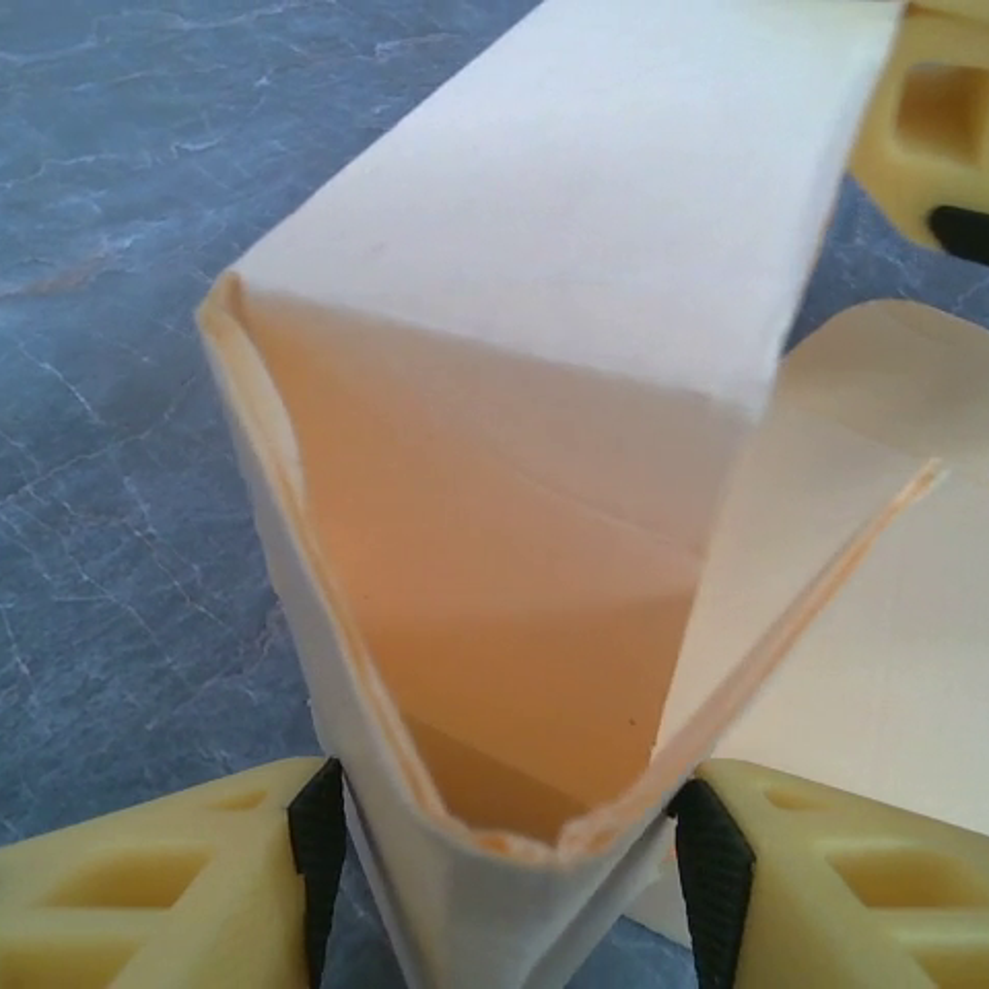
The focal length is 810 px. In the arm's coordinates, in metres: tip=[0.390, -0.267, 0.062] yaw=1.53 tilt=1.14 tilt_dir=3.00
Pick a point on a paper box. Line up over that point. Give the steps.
Paper box: pixel (981, 685)
Going straight down, the gripper lands at: (451, 891)
Gap right in the image ≈ 0.110 m
Gap up in the image ≈ 0.045 m
Image right, in the arm's axes = (cos(yaw), sin(yaw)) = (cos(1.53), sin(1.53)) = (0.041, 0.999)
Image up, in the arm's axes = (-sin(yaw), cos(yaw)) = (-0.999, 0.041)
Move = gap right × image right + gap up × image up = 0.110 × (0.041, 0.999) + 0.045 × (-0.999, 0.041) = (-0.040, 0.112) m
New position = tip + move = (0.390, -0.267) + (-0.040, 0.112) = (0.350, -0.155) m
Distance to move = √((-0.040)² + 0.112²) = 0.119 m
Lined up before moving (within 0.02 m)? 0.119 ≥ 0.02, so no
